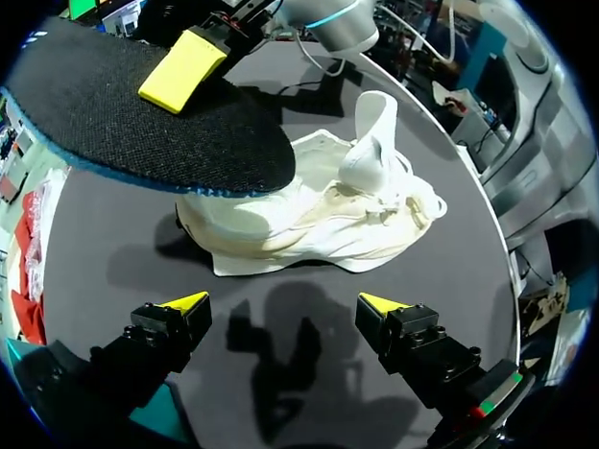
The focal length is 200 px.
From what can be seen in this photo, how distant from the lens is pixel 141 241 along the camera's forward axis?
21.0 centimetres

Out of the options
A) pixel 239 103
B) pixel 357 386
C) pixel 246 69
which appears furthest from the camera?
pixel 246 69

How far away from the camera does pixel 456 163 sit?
0.342m

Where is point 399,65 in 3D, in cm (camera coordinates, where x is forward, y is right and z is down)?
(185.1, 138.6, -213.0)

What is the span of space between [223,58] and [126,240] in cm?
26.9

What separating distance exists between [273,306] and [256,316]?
0.067ft

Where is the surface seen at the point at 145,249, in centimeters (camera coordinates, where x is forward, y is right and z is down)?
(20.6, -19.9, 3.4)

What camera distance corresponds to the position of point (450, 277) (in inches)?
9.04

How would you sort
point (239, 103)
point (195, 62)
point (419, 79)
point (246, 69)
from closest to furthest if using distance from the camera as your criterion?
point (195, 62) < point (239, 103) < point (246, 69) < point (419, 79)

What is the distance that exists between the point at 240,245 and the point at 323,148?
0.332ft

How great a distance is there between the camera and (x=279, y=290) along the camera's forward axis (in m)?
0.208

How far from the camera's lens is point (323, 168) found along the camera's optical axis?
0.548ft

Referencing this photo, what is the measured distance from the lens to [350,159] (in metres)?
0.105

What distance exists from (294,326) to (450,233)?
274 millimetres

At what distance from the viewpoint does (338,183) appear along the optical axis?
13.1cm

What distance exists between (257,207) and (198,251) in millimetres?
118

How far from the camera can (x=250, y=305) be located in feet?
0.649

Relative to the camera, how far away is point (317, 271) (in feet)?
0.724

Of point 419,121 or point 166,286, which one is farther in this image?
point 419,121

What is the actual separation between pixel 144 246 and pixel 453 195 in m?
0.507

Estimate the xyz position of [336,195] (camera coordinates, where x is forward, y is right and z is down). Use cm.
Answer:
(13.8, 2.6, -2.0)

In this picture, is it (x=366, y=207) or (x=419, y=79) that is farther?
(x=419, y=79)

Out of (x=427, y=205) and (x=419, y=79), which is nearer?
(x=427, y=205)
